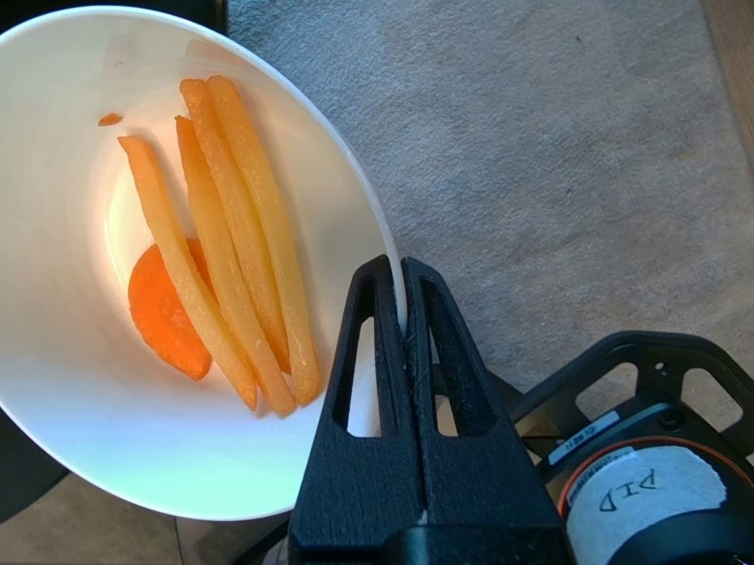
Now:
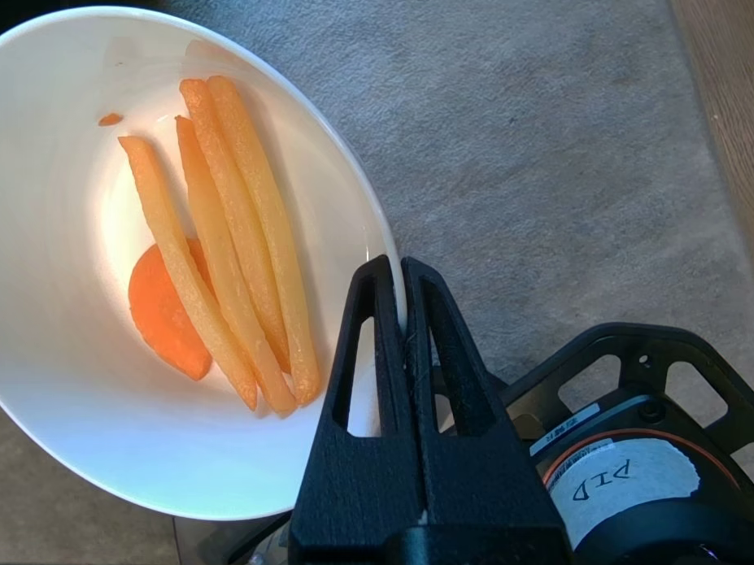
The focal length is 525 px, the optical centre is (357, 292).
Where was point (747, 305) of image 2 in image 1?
out of view
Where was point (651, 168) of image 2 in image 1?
[704, 237]
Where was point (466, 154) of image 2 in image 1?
[523, 222]
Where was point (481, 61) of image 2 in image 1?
[540, 134]
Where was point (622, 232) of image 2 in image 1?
[674, 297]
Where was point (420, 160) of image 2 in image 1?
[477, 228]
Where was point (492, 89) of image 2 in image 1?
[550, 160]
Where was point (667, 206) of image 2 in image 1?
[718, 273]
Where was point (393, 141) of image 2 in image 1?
[450, 209]
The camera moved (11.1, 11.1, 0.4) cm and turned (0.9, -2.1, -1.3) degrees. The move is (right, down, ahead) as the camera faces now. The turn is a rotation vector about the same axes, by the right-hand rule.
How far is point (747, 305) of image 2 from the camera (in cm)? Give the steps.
In image 1: out of view, so can't triangulate
Depth ≈ 70.8 cm
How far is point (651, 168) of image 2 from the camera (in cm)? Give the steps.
In image 1: (704, 237)
Lens distortion: small
Without the rotation = (704, 237) rotated by (-0.9, 2.1, 1.3) degrees = (733, 252)
Disparity in y = 252 - 168 = 84 px
Pixels from centre = 252 - 292 = -40 px
Depth = (focal length · move down - pixels from centre · move ahead) / disparity = (525 · 11.1 - (-40) · 0.4) / 84 = (5827.5 - (-16)) / 84 = 5843.5 / 84 = 69.6 cm
